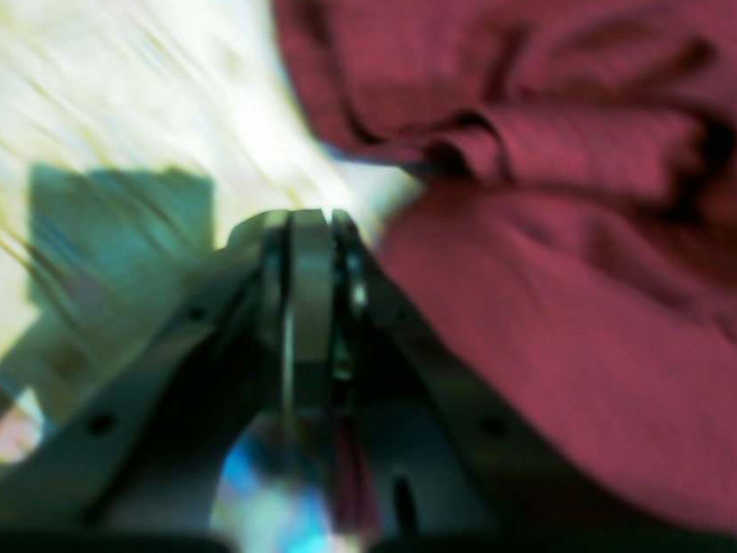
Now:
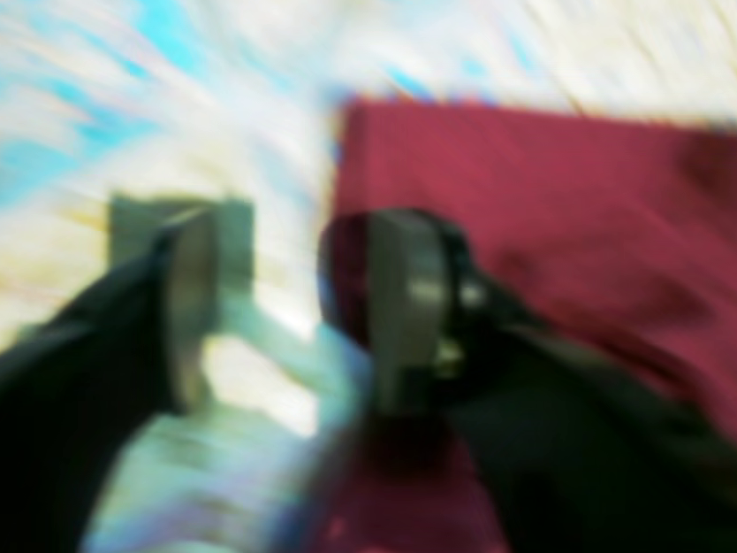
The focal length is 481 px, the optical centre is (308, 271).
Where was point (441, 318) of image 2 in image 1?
moved
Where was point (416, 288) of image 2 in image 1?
moved
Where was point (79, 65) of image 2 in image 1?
out of view
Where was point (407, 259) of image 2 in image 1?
moved
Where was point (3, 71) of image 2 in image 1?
out of view
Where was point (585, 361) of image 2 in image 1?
on the gripper
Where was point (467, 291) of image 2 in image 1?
on the gripper
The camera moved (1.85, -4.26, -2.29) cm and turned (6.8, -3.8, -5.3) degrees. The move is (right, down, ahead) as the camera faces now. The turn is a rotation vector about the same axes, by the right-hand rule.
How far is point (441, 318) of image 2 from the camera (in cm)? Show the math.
Same point in image 1: it moved, so can't triangulate
Depth by eye: about 8.7 cm
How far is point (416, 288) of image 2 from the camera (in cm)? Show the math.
Same point in image 1: it moved, so can't triangulate
Depth by eye: about 8.6 cm
